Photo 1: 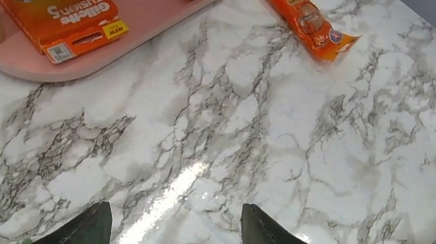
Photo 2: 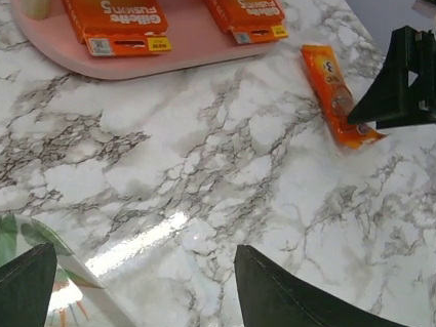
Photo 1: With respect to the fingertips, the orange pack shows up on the left side of the frame.
